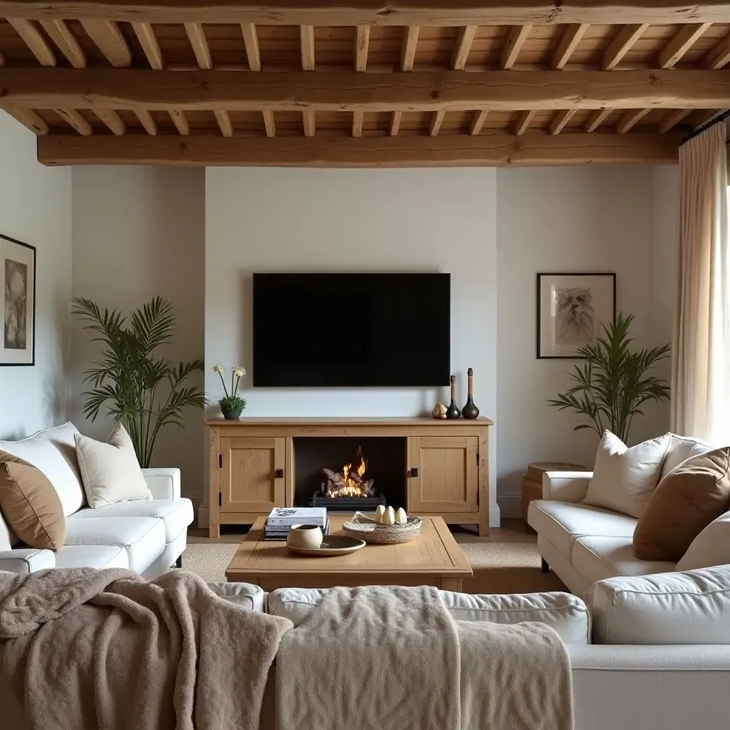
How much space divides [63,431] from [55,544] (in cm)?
133

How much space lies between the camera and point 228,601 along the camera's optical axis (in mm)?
1614

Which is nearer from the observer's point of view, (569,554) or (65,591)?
(65,591)

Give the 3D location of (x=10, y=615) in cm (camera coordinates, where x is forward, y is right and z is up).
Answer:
(154, -72, -51)

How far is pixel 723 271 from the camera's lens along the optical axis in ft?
15.1

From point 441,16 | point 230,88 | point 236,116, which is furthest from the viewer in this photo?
point 236,116

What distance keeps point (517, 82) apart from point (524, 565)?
9.14ft

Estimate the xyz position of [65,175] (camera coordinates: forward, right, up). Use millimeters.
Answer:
(5850, -2314, 1462)

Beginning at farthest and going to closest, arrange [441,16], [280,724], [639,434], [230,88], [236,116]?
[639,434], [236,116], [230,88], [441,16], [280,724]

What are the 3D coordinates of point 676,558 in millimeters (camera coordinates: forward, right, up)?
(3013, 1225, -759)

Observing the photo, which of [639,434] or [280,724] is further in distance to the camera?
[639,434]

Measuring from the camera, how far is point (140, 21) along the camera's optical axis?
3136mm

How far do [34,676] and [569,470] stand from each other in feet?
14.6

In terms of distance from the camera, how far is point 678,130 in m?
5.39

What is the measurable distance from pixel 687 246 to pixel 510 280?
4.86 ft

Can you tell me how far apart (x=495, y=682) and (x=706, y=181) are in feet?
13.6

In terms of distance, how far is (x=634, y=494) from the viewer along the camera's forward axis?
12.7 feet

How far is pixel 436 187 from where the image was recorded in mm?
5706

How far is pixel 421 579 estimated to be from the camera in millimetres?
3034

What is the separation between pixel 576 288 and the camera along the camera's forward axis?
6.06 meters

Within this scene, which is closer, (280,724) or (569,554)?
(280,724)

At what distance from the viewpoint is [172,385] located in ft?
19.6

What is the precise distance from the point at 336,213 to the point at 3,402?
8.67 ft
